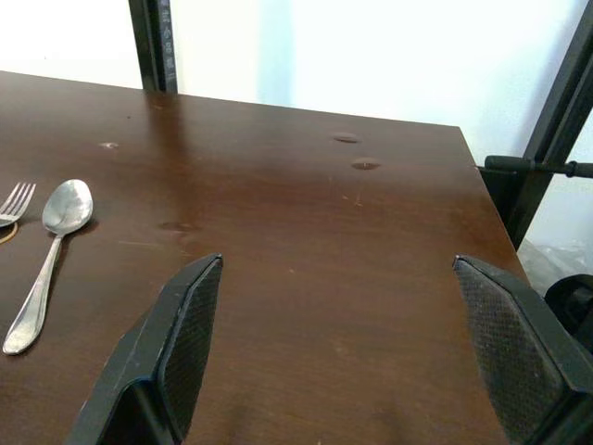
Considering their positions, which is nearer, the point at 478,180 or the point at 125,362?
the point at 125,362

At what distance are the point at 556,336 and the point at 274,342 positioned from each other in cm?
17.0

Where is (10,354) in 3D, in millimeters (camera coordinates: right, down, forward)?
(-158, 77, 206)

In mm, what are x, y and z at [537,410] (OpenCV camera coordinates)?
(46, 37, 71)

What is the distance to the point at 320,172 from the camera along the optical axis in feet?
1.394

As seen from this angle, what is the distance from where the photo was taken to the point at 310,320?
0.783ft

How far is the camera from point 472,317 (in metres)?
0.102

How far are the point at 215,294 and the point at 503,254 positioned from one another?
0.285 metres

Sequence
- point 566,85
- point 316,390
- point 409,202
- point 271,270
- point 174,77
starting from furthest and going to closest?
point 174,77, point 566,85, point 409,202, point 271,270, point 316,390

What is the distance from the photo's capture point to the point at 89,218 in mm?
322

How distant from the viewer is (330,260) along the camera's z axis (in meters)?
0.291

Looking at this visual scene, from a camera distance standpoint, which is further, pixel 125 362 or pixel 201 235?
pixel 201 235

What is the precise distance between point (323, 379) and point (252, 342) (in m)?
0.047

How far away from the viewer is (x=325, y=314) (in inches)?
9.57

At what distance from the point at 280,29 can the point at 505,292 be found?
89.3 cm

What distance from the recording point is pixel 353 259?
294 millimetres

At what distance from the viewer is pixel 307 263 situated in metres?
0.287

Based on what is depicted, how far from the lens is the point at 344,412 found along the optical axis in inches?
7.40

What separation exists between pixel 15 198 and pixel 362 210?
1.057 feet

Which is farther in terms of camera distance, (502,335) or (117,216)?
(117,216)

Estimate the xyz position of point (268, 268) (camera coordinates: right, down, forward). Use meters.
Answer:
(-0.021, 0.039, 0.279)

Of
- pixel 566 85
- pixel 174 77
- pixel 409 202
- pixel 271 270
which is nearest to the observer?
pixel 271 270

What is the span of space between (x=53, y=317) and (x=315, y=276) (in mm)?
171
